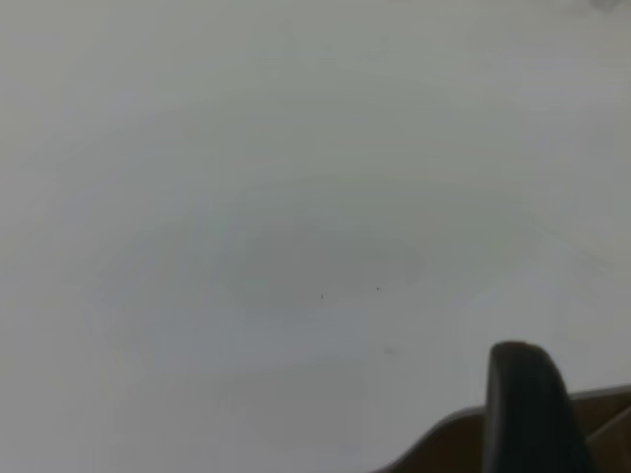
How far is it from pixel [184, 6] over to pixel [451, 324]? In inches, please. 10.5
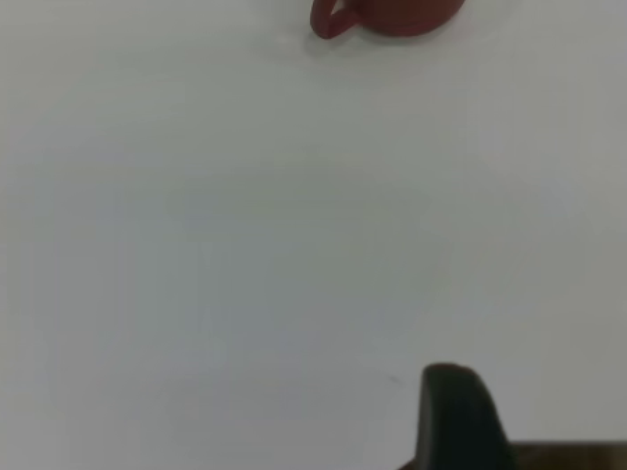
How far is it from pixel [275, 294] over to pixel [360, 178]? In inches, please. 3.7
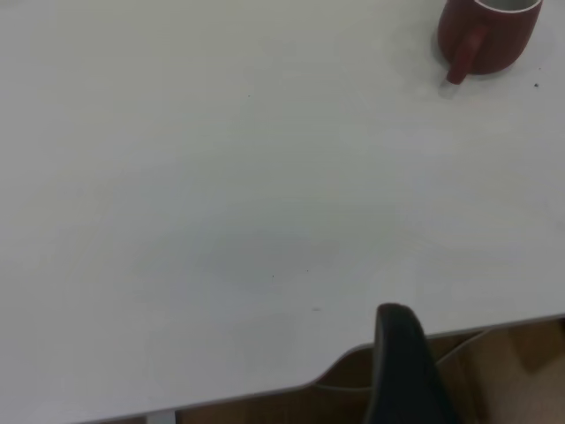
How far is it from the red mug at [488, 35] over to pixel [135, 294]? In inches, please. 15.8
